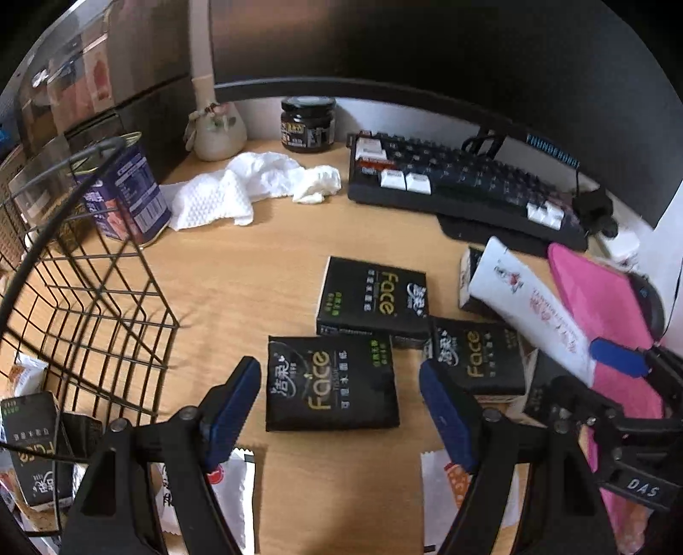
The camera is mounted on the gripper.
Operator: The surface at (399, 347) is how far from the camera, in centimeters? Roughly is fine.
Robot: 13 cm.
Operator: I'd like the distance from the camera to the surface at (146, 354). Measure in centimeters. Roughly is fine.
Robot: 12 cm.
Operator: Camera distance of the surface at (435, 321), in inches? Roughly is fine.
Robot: 5 in.
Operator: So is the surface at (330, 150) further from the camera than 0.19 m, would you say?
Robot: Yes.
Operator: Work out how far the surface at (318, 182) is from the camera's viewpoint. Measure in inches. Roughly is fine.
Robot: 7 in.
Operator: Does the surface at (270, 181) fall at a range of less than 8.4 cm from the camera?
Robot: No.
